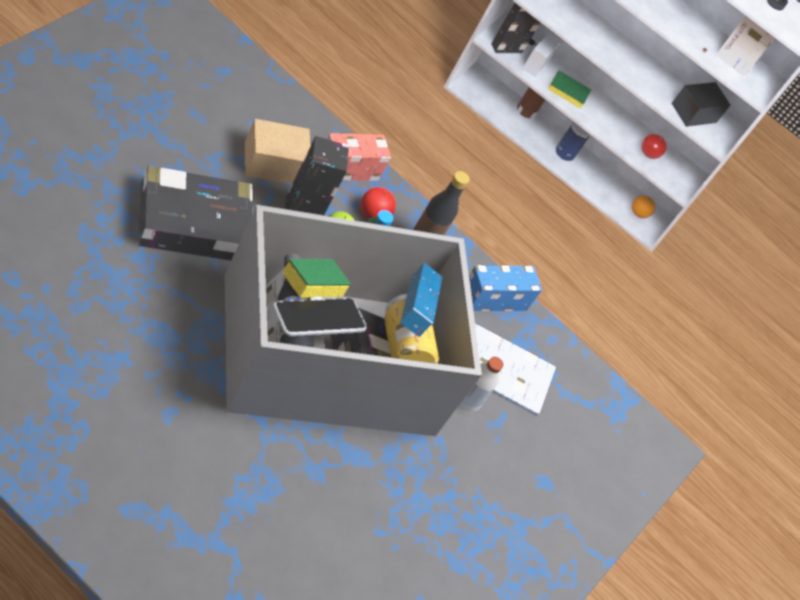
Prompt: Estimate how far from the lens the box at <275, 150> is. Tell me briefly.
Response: Somewhere near 292 cm.

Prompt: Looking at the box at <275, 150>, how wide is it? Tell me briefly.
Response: Roughly 12 cm.

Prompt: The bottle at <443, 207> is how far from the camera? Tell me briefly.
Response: The camera is 287 cm from the bottle at <443, 207>.

